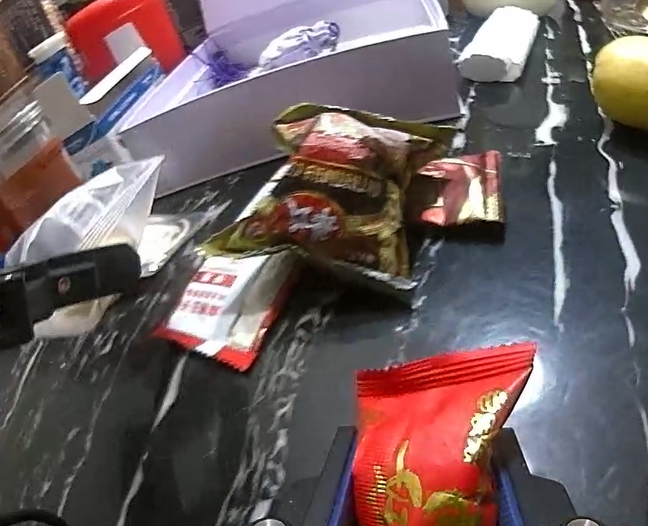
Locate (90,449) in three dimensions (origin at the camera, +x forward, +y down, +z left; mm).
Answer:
(183, 78, 110)

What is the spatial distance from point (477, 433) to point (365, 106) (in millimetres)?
226

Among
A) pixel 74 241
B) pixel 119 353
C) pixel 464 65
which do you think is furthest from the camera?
pixel 464 65

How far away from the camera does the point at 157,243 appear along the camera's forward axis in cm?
27.8

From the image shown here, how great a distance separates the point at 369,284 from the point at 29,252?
14.7cm

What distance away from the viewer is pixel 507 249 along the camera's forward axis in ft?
0.591

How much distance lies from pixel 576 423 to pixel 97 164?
338mm

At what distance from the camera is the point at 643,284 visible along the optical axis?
0.144m

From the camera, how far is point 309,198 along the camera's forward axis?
17.2cm

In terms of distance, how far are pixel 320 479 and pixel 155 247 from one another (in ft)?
0.706

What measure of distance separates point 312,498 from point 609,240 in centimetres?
15.2

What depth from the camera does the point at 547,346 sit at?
0.142 metres

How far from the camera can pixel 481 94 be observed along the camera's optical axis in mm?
286

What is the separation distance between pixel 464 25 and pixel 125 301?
0.372m

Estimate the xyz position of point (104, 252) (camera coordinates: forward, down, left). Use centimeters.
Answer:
(16.6, -0.6, 8.4)

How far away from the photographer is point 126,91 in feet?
1.071

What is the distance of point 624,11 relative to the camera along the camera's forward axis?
0.312 metres

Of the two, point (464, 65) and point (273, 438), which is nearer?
point (273, 438)

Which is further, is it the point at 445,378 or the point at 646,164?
the point at 646,164

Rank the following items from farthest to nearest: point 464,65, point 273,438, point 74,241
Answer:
point 464,65 → point 74,241 → point 273,438

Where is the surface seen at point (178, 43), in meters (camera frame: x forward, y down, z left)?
(0.420, -0.218, 0.153)

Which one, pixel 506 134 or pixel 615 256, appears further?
pixel 506 134

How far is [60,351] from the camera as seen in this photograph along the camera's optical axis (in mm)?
243
